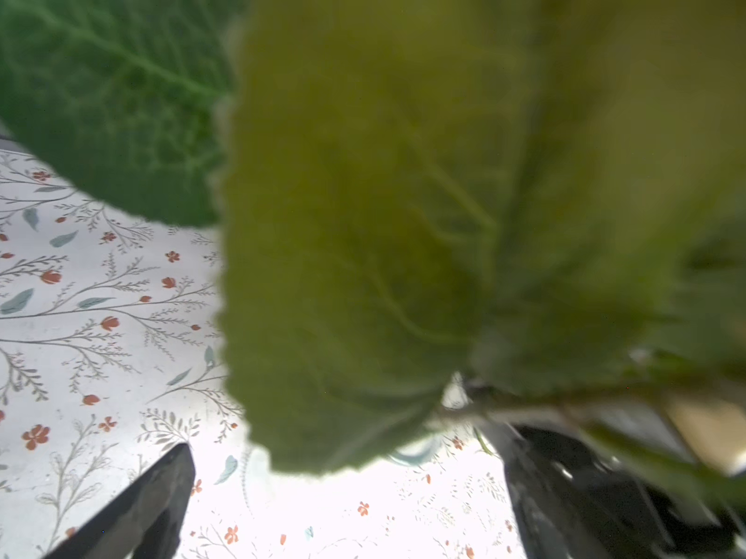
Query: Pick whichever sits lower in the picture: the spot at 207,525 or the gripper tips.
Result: the spot at 207,525
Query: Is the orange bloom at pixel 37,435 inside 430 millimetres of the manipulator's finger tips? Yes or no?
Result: yes
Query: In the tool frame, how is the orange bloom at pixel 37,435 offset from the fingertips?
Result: 247 millimetres to the left / 130 millimetres down / 114 millimetres forward
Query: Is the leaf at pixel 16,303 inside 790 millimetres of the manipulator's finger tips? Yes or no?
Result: yes
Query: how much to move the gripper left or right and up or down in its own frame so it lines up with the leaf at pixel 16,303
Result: 310 millimetres to the left / 64 millimetres down
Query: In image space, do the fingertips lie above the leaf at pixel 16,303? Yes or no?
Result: no
